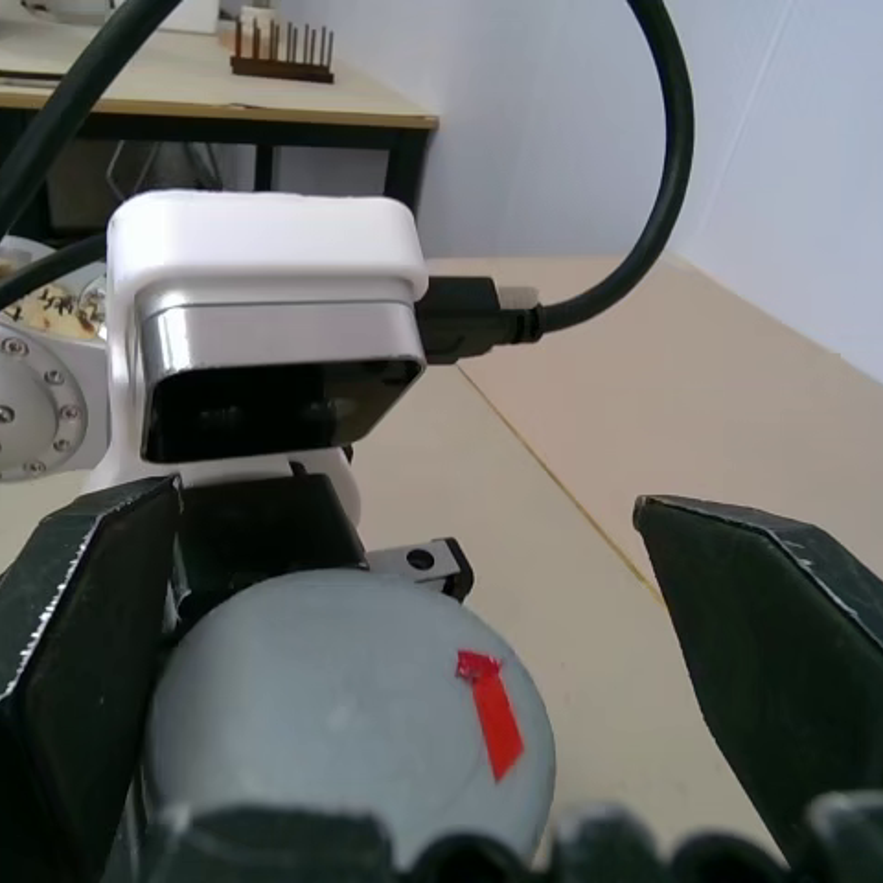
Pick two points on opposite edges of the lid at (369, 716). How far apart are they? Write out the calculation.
Physical size ≈ 5.0 cm
Edge pixels: (158, 680), (553, 748)
Apparent size = √((553 - 158)² + (748 - 680)²) = 401 px
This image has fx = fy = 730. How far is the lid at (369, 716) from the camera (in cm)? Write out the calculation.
Distance = focal length × physical size / apparent size = 730 × 5.0 / 401 = 9.1 cm
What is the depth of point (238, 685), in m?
0.088
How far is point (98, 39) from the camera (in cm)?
10.5
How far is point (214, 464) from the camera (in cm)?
13.6
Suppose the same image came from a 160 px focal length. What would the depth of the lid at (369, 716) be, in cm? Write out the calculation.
Distance = focal length × physical size / apparent size = 160 × 5.0 / 401 = 2.0 cm
